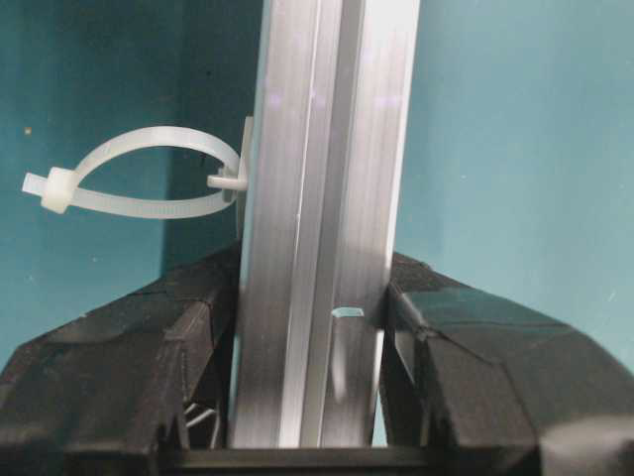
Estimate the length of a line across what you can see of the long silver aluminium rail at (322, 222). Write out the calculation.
Physical span ≈ 2.6 cm
Endpoints: (246, 216), (393, 229)
Apparent span = √((393 - 246)² + (229 - 216)²) = 148 px
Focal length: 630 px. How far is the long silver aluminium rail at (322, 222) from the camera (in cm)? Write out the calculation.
Depth = focal length · physical span / apparent span = 630 · 2.6 / 148 = 11.1 cm
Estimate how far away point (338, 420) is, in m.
0.116
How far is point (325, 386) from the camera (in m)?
0.115
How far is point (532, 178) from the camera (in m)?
0.182
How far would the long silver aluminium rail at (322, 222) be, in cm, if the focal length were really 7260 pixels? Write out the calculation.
Depth = focal length · physical span / apparent span = 7260 · 2.6 / 148 = 127.5 cm
